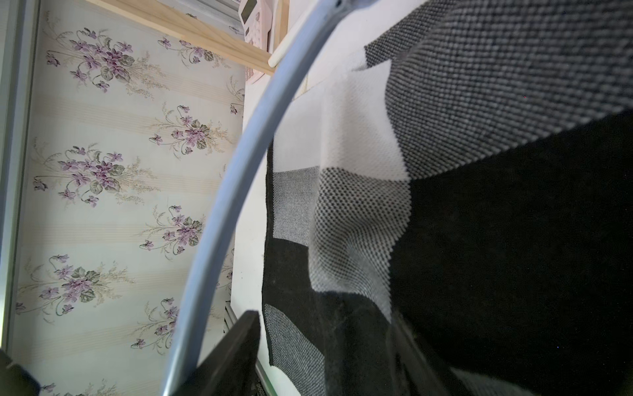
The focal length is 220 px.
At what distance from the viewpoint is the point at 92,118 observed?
459 millimetres

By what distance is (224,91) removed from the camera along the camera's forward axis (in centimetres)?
59.0

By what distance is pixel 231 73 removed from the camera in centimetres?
59.8

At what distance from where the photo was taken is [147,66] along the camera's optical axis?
505mm

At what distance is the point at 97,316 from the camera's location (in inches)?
18.28

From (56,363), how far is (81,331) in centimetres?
5.8

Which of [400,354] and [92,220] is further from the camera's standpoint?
[92,220]

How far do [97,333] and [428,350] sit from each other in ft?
2.203

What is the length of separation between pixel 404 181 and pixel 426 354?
6.8 centimetres

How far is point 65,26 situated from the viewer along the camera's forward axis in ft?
1.431

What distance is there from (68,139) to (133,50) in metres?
0.219

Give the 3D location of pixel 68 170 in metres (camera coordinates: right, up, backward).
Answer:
(-0.499, 0.049, -0.441)

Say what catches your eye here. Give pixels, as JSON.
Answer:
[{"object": "hanger", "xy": [232, 178]}, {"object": "scarf", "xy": [480, 240]}]

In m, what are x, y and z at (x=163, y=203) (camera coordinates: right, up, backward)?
(-0.368, -0.013, -0.524)

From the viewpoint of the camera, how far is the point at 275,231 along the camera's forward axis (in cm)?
26.4

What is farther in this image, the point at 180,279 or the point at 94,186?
the point at 180,279

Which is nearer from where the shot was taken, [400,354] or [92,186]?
[400,354]

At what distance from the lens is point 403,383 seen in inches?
3.33
